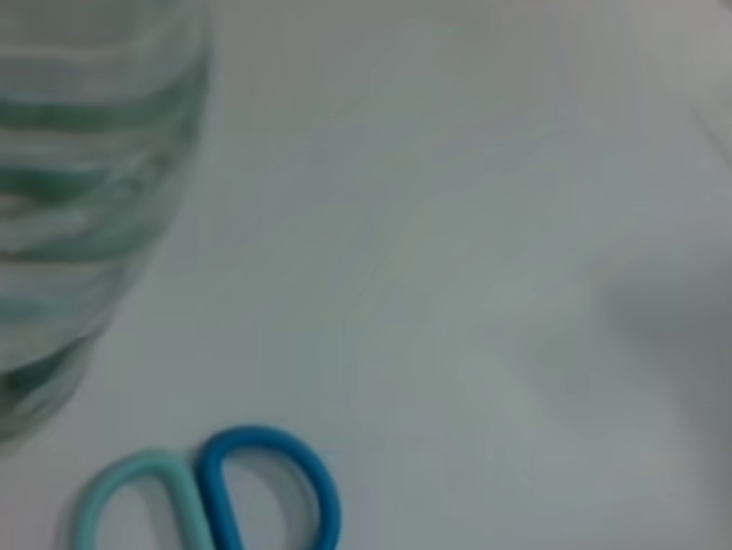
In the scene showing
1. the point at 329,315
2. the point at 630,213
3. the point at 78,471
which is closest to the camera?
the point at 78,471

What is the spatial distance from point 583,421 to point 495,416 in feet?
0.072

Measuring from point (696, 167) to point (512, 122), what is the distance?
0.053 metres

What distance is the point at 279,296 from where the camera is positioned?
0.822 ft

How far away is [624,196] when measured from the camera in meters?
0.294

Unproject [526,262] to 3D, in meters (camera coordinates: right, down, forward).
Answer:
(0.038, -0.003, 0.277)

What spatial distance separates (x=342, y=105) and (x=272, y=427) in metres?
0.081

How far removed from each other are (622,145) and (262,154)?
9.6 centimetres

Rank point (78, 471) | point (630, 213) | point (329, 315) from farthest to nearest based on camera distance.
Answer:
point (630, 213)
point (329, 315)
point (78, 471)

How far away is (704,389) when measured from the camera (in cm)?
28.2

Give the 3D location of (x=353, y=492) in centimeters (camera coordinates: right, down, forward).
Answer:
(-0.3, 4.6, 24.1)

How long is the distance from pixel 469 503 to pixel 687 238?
0.095 meters

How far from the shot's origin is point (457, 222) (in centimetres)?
27.4

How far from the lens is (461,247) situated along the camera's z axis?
0.891ft

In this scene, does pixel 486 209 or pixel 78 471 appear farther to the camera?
pixel 486 209

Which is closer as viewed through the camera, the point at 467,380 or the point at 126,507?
the point at 126,507

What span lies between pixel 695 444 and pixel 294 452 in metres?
0.100

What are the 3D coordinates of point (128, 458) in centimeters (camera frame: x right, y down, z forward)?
(-4.7, 3.6, 22.5)

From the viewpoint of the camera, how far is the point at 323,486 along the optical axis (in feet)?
0.773

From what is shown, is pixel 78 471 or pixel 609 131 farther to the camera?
pixel 609 131

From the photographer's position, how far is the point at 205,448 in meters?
0.231

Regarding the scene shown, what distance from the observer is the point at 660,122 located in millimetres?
306

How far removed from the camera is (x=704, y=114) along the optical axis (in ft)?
1.026
